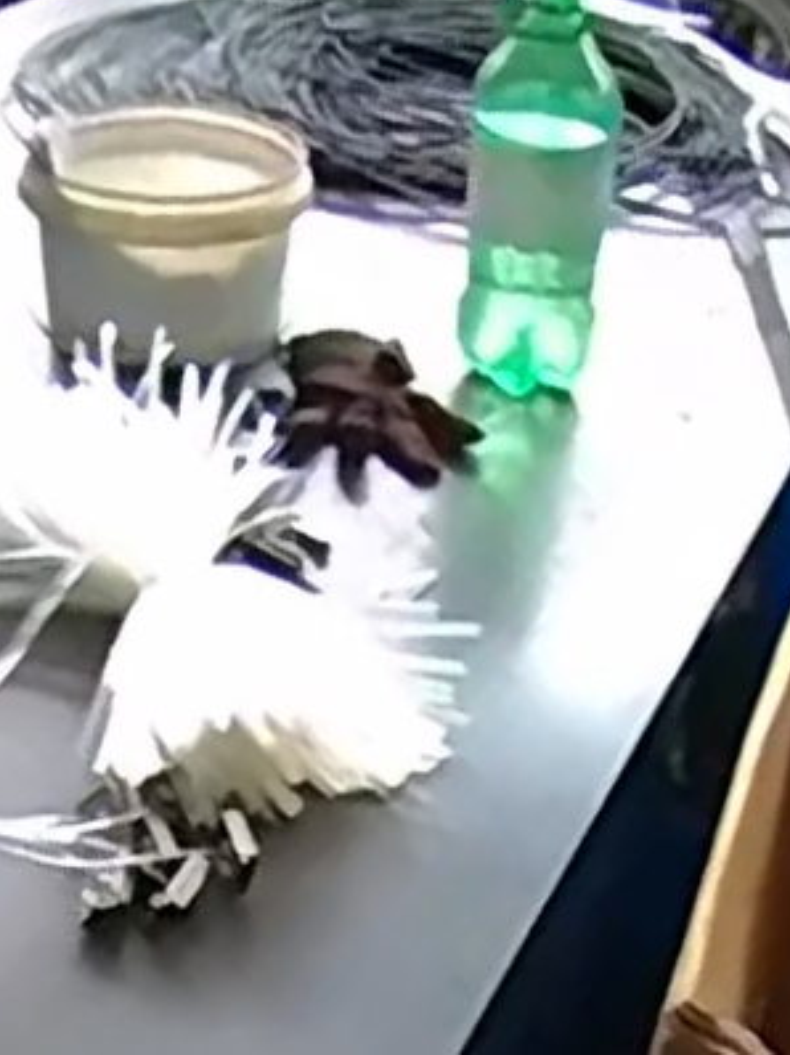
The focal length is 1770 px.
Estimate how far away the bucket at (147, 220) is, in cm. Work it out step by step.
Edge pixels: (19, 195), (313, 195)
Real span ≈ 23.0 cm
Apparent span = 313 − 19 = 294 px
Depth = focal length × real span ÷ apparent span = 1770 × 23.0 ÷ 294 = 138.5 cm
